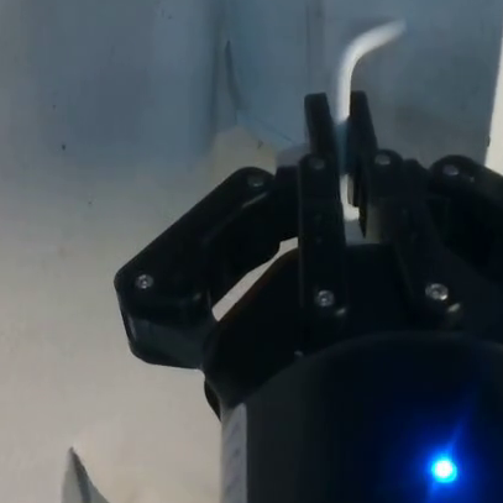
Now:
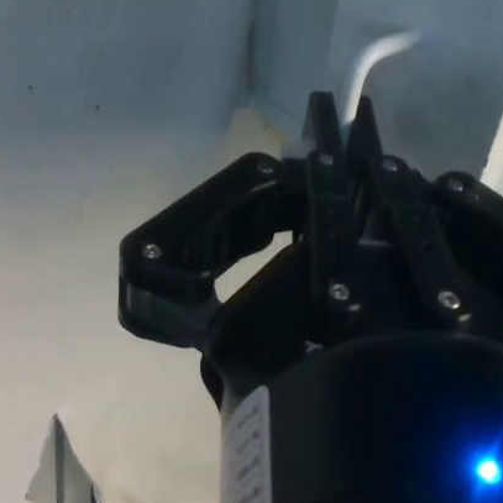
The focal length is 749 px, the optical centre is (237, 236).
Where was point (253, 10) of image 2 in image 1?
[219, 31]
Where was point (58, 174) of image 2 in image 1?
[33, 215]
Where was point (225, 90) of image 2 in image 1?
[201, 114]
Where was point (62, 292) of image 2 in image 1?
[57, 329]
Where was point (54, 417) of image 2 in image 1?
[70, 450]
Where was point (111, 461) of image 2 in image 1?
[139, 490]
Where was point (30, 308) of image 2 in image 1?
[25, 348]
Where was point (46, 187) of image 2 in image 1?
[22, 229]
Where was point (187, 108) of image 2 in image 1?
[162, 136]
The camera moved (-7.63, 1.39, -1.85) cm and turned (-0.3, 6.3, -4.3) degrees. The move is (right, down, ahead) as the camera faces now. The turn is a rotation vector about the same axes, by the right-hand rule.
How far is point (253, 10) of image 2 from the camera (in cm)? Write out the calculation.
Match in image 1: (219, 31)
Lens distortion: small
Without the rotation = (219, 31) rotated by (0.3, -6.3, 4.3) degrees = (152, 21)
Parallax in x = 152 - 253 = -101 px
Pixels from centre = 152 - 237 = -85 px
Depth = (focal length * move right - pixels from centre * move ahead) / parallax = (749 * (-7.63) - (-85) * (-1.85)) / (-101) = (-5714.87 - 157.25) / (-101) = -5872.12 / (-101) = 58.1 cm
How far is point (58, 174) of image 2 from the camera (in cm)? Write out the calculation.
Match in image 1: (33, 215)
Lens distortion: small
Without the rotation = (33, 215) rotated by (0.3, -6.3, 4.3) degrees = (-56, 191)
Parallax in x = -56 - 58 = -114 px
Pixels from centre = -56 - 237 = -293 px
Depth = (focal length * move right - pixels from centre * move ahead) / parallax = (749 * (-7.63) - (-293) * (-1.85)) / (-114) = (-5714.87 - 542.05) / (-114) = -6256.92 / (-114) = 54.9 cm
